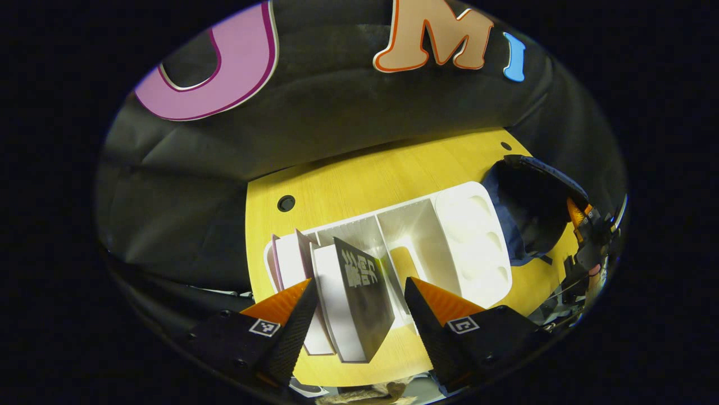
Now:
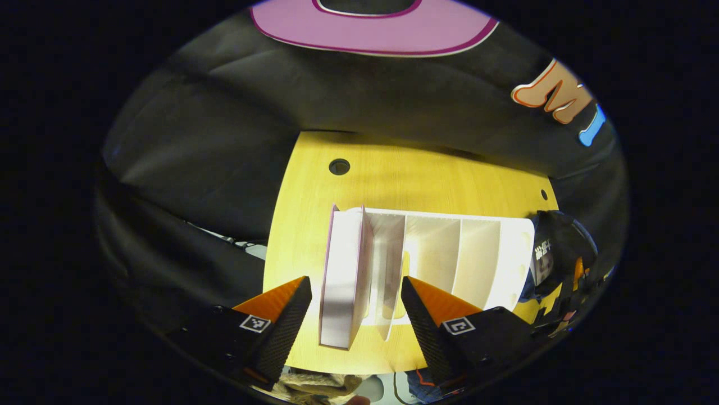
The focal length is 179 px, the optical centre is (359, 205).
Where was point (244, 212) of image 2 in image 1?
[230, 266]
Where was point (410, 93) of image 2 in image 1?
[293, 109]
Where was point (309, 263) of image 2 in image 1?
hidden
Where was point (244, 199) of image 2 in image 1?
[225, 258]
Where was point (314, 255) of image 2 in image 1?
hidden
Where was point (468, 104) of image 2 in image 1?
[357, 89]
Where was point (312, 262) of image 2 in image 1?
hidden
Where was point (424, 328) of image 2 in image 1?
on the gripper
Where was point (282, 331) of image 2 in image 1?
on the gripper
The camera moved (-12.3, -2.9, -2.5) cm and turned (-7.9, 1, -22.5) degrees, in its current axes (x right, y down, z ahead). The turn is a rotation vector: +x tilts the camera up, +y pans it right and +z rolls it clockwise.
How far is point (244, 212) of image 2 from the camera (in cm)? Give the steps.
Same point in image 1: (230, 266)
Lens distortion: too large to triangulate
Depth by eye ~ 49.4 cm
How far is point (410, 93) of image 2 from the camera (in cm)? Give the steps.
Same point in image 1: (293, 109)
Lens distortion: too large to triangulate
Depth by eye ~ 25.3 cm
